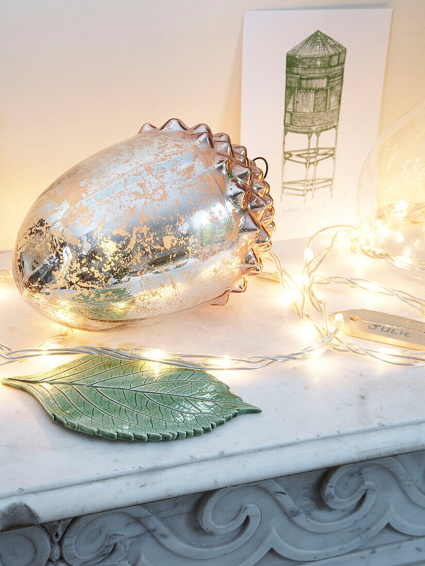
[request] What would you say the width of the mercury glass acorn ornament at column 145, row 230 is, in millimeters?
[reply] approximately 119 millimeters
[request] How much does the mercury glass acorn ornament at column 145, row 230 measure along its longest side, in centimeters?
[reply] approximately 18.0 centimeters
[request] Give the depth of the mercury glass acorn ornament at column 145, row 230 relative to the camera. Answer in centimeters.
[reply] approximately 50.9 centimeters
